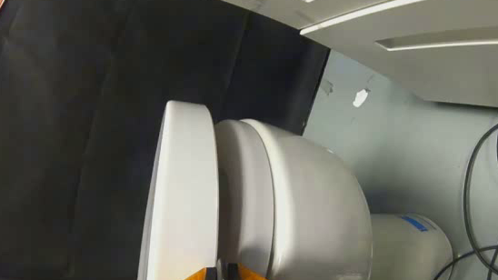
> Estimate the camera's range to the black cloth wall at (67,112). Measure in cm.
80.0 centimeters.
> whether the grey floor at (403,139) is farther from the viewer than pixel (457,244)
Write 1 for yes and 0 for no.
1
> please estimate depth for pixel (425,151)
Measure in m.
0.539 meters from the camera.
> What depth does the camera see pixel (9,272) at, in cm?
Estimated at 81.8 centimeters.
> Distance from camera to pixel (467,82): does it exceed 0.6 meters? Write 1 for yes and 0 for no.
0
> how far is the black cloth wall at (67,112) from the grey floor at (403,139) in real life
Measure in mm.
932 millimeters
